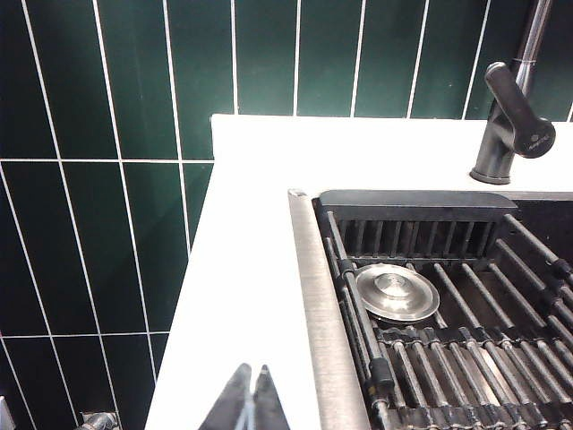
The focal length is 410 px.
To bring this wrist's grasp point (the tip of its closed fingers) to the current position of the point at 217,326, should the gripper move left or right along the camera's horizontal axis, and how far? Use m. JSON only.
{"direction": "left", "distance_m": 0.041}

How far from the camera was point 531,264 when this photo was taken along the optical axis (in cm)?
40.1

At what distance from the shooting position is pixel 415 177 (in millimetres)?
522

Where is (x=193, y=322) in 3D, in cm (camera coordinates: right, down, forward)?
(-6.6, 7.0, 26.7)

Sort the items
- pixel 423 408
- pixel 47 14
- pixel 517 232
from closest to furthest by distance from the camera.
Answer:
pixel 423 408 < pixel 517 232 < pixel 47 14

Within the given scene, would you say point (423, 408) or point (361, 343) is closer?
point (361, 343)

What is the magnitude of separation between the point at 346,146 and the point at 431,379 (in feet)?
1.102

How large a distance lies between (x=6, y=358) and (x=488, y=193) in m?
0.774

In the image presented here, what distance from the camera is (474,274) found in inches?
18.27

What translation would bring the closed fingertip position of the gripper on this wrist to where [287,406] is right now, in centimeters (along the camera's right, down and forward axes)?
(0.6, 6.1, 11.7)

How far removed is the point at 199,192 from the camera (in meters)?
0.576

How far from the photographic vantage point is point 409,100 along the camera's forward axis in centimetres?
54.6

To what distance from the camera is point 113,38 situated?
1.566ft

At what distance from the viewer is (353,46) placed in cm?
50.7

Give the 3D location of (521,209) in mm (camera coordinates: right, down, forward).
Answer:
(258, -8, 463)

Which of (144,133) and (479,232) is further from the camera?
(144,133)

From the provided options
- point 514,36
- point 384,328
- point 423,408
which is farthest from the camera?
point 514,36

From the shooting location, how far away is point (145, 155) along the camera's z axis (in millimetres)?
545

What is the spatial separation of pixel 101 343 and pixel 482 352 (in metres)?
0.590

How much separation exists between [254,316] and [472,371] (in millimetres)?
195

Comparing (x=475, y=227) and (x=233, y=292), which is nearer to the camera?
(x=233, y=292)

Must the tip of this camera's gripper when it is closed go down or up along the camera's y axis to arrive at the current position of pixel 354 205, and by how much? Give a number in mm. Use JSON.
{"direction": "up", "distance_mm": 49}

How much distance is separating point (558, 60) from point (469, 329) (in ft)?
1.323

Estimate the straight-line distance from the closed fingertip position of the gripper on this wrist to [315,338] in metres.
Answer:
0.164

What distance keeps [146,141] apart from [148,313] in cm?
28.7

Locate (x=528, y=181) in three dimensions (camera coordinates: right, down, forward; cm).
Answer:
(30.2, -4.5, 52.7)

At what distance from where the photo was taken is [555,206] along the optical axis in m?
0.464
